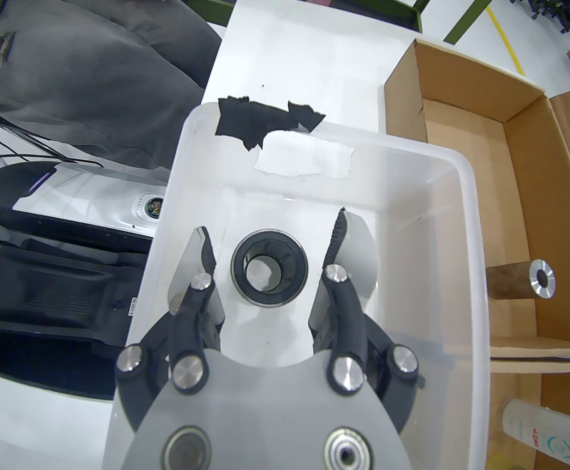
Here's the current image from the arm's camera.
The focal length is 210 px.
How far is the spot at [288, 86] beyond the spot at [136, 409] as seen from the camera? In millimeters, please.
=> 217
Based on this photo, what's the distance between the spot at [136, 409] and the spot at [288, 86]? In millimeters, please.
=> 326
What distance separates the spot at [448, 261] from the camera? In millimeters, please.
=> 143
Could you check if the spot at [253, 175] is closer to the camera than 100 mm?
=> nope
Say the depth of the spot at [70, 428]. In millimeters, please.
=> 332
